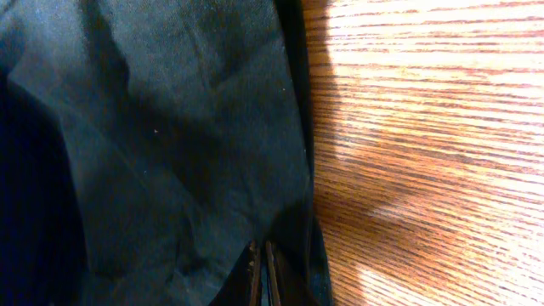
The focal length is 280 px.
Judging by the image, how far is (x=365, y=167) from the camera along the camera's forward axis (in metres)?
0.09

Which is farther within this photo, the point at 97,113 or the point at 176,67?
the point at 97,113

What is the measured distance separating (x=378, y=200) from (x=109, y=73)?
0.12 m

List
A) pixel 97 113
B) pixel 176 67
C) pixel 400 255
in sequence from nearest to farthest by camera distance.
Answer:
pixel 400 255 < pixel 176 67 < pixel 97 113

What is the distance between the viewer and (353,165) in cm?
8.7

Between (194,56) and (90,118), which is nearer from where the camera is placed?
(194,56)

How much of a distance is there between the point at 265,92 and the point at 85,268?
0.17 metres

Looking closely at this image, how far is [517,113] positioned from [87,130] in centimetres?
17.1

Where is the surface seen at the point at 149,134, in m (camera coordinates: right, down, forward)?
(-0.054, -0.008, 0.123)

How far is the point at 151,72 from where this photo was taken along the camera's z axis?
0.11 metres

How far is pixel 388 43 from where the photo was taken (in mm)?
74

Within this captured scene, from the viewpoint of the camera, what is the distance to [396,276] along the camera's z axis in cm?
8.5

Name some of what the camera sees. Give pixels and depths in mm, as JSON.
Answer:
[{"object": "shorts", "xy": [170, 145], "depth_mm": 119}]

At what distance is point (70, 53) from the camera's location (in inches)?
5.17

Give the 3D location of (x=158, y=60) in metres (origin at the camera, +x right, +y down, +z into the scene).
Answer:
(-0.045, -0.037, 0.111)

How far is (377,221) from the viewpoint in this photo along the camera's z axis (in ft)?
0.28

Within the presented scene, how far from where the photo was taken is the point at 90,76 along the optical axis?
0.426ft

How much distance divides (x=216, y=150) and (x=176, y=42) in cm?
4.3
